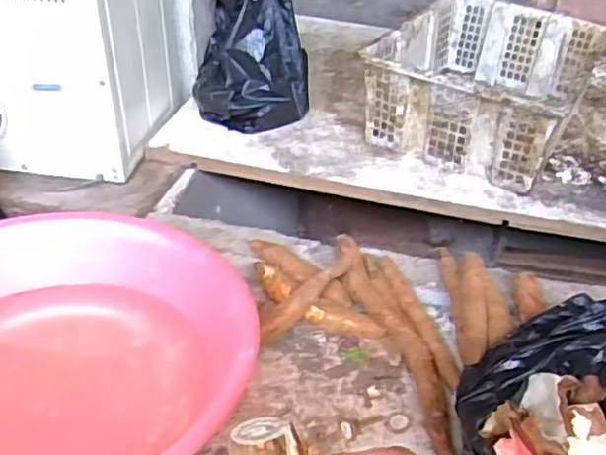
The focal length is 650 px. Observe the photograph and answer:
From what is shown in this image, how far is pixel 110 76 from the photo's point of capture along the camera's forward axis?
3.058 feet

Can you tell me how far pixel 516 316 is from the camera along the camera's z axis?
2.662ft

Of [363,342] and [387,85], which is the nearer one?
[363,342]

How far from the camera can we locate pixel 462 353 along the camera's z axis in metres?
0.774

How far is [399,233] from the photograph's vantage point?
1719mm

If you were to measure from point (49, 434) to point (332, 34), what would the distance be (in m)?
1.167

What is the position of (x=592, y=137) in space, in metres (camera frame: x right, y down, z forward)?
(0.552, -0.172, 1.205)

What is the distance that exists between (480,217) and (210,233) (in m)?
0.405

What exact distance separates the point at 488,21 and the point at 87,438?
3.609 ft

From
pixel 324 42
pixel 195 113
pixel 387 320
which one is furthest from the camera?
pixel 324 42

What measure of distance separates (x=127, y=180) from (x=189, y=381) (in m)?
0.416

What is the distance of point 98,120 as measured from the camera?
96.2cm

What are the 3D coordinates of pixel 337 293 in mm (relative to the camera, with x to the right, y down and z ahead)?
(45, 86, 846)

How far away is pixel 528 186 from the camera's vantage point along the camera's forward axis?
1009 mm

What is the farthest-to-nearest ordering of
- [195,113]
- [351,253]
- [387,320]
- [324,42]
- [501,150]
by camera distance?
[324,42], [195,113], [501,150], [351,253], [387,320]

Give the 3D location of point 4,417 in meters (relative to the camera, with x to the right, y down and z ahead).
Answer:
(-0.301, 0.194, 0.694)

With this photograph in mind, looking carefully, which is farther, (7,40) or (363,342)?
(7,40)

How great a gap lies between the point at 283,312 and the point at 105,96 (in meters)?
0.406

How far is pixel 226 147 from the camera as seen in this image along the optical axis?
1071mm

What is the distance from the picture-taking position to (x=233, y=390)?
23.65 inches

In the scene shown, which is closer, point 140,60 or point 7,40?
point 7,40

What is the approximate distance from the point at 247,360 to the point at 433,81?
562mm

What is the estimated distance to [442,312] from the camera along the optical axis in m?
0.864
